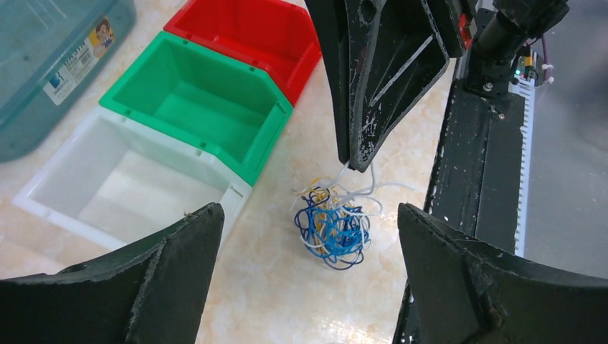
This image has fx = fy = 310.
If this photo were rotated 360 degrees, which side would the green plastic bin at (208, 99) be on, right or left?
Answer: left
If this photo were cropped to just its right half, would most of the green plastic bin at (208, 99) survive the crop?
Answer: no
